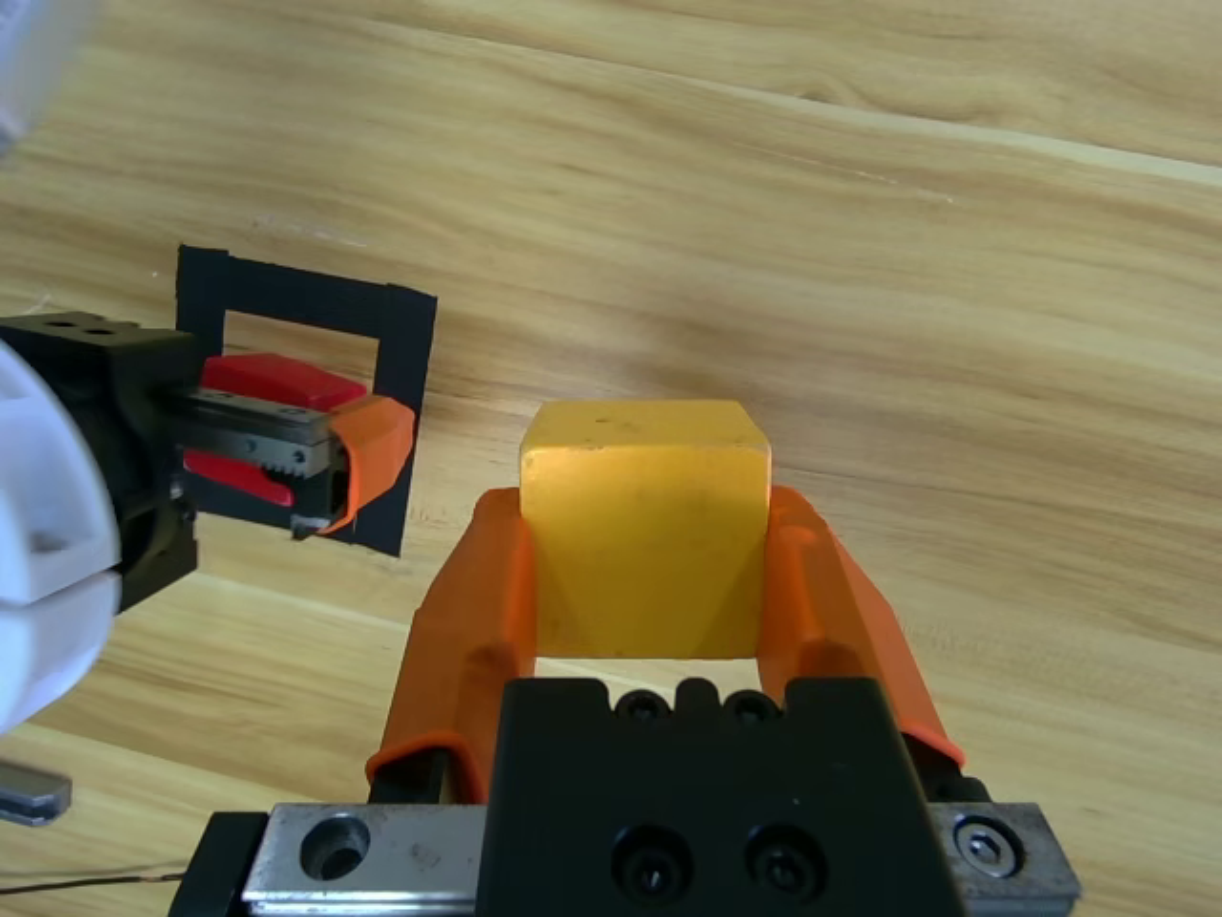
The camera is 270 millimeters above the table.
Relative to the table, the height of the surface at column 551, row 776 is 208 millimeters.
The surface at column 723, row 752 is 204 millimeters above the table.
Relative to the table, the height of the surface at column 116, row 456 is 122 millimeters.
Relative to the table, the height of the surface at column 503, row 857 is 217 millimeters.
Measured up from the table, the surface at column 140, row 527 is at 117 millimeters.
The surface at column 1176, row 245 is 0 millimeters above the table.
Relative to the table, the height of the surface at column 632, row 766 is 206 millimeters.
